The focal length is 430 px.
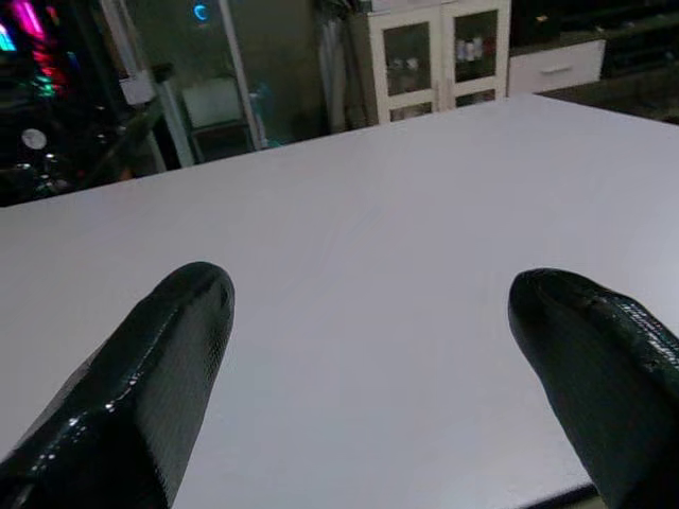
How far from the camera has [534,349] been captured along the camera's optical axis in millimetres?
94

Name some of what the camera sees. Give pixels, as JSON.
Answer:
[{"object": "white cabinet", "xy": [440, 54]}]

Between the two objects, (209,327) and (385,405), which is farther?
(385,405)

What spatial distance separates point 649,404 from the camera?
0.205 ft

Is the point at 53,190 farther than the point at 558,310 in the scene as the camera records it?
Yes

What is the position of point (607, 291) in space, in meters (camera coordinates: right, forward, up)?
(0.050, 0.079, -0.008)

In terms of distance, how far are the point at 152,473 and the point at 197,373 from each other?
20mm

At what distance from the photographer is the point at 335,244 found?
17.22 inches

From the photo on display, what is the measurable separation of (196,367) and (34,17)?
4.244 feet

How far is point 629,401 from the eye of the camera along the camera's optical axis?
6.6 cm

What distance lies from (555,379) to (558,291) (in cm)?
1.8

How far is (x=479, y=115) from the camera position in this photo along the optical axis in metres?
0.887

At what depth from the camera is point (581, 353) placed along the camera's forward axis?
3.03 inches

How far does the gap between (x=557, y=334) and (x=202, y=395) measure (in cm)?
7.1

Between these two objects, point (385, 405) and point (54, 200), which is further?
point (54, 200)

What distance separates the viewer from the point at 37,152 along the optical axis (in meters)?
0.931

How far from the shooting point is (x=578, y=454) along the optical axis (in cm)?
8.2

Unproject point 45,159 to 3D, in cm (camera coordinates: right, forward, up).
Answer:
(-64.4, 93.4, 19.7)
